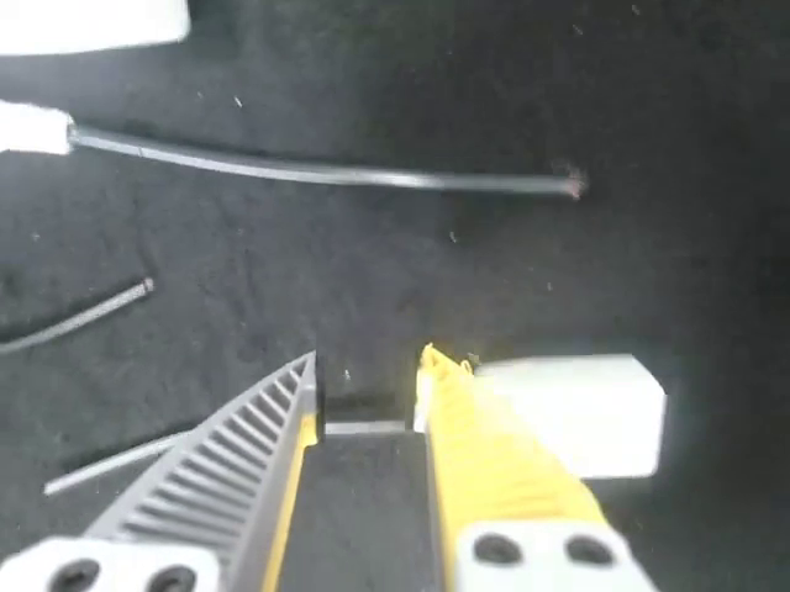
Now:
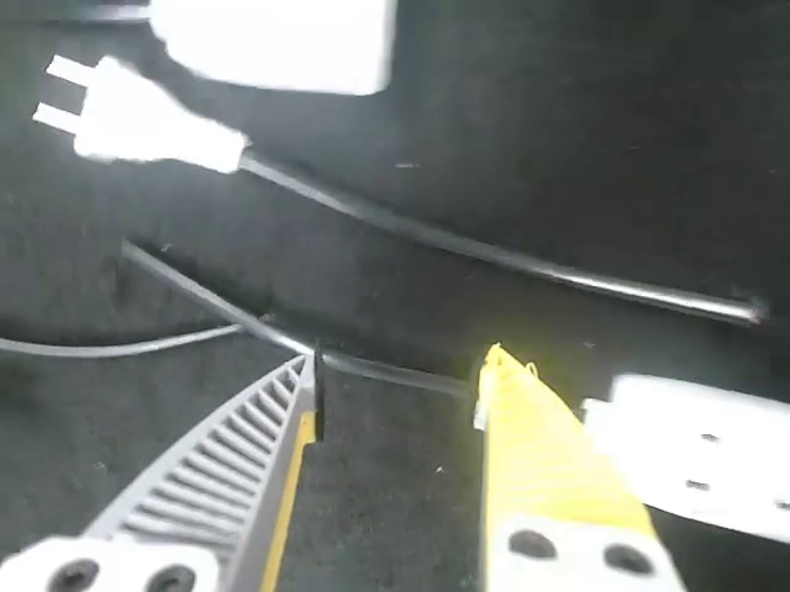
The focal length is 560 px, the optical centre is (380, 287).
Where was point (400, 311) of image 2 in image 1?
[273, 247]
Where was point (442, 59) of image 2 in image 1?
out of view
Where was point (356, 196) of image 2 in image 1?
[196, 147]
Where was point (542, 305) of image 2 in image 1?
[402, 211]
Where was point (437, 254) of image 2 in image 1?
[292, 186]
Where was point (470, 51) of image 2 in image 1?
out of view
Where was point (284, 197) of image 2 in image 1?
[128, 163]
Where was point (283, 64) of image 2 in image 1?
[69, 36]
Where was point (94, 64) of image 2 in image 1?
out of view
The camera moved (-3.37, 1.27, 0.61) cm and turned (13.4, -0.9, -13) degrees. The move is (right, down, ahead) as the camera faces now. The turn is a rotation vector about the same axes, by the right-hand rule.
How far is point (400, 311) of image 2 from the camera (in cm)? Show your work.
In image 1: (273, 247)
Lens distortion: small
Corrected for the turn = (273, 247) rotated by (-13.4, 0.9, 13) degrees = (278, 355)
Disparity in x = 278 - 400 = -122 px
Pixels from centre = 278 - 380 = -102 px
Depth = (focal length × move right - pixels from centre × move ahead) / disparity = (560 × (-3.37) - (-102) × 0.61) / (-122) = (-1887.2 - (-62.22)) / (-122) = -1824.98 / (-122) = 15.0 cm
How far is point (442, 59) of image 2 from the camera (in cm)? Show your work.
In image 1: out of view, so can't triangulate
Depth ≈ 14.4 cm
